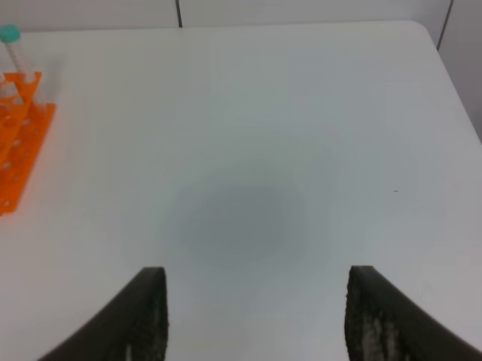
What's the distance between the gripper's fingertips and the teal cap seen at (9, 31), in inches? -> approx. 17.5 in
